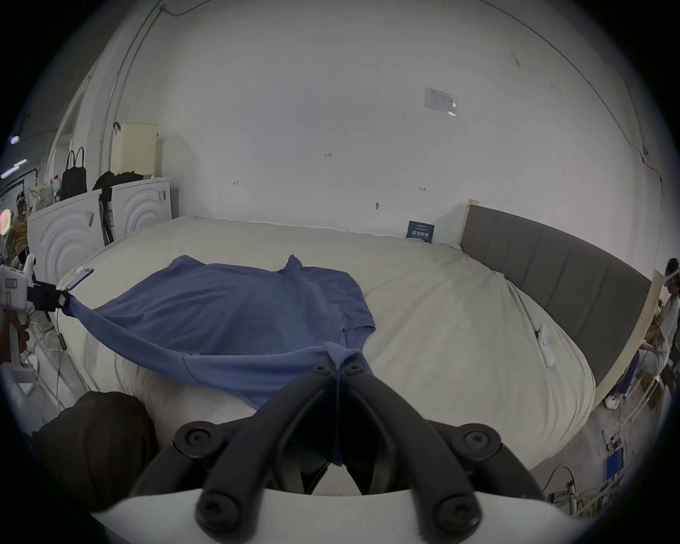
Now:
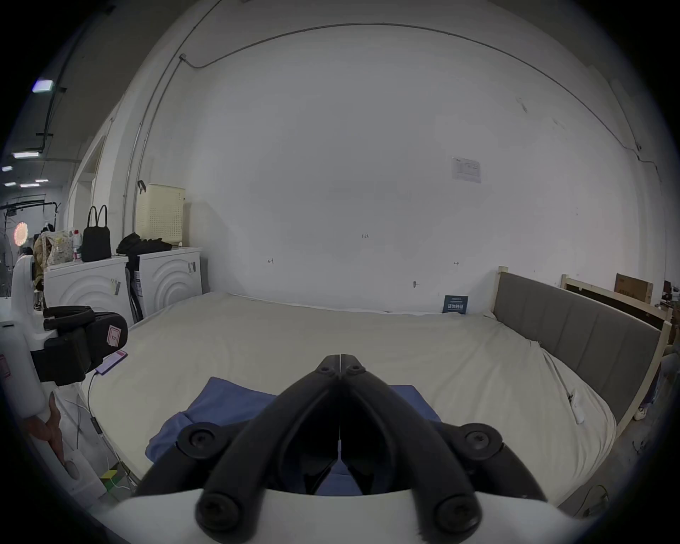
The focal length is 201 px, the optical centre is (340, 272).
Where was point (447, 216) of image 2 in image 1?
[416, 141]
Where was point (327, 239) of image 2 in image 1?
[290, 158]
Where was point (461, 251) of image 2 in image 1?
[428, 177]
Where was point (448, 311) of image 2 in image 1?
[411, 237]
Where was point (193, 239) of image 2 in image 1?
[165, 171]
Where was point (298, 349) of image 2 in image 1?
[242, 249]
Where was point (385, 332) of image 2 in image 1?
[335, 242]
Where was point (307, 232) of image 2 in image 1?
[271, 152]
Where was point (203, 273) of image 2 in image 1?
[173, 202]
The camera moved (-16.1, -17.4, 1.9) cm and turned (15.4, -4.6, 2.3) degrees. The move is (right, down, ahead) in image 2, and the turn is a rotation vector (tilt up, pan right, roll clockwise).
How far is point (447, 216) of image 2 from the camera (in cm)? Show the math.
Same point in image 1: (416, 141)
Lens distortion: too large to triangulate
Depth ≈ 114.9 cm
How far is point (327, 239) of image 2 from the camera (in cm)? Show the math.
Same point in image 1: (290, 158)
Lens distortion: too large to triangulate
Depth ≈ 128.9 cm
